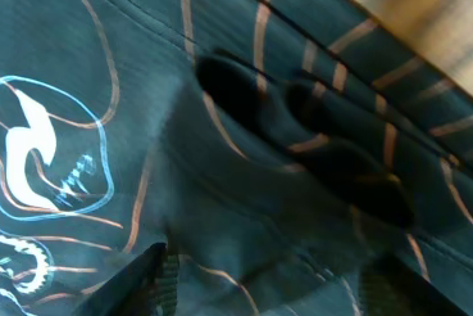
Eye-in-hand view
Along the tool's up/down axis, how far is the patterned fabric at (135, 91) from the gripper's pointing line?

38 mm up.

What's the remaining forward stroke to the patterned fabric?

13 mm.

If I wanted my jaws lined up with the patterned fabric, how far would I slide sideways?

29 mm to the left.

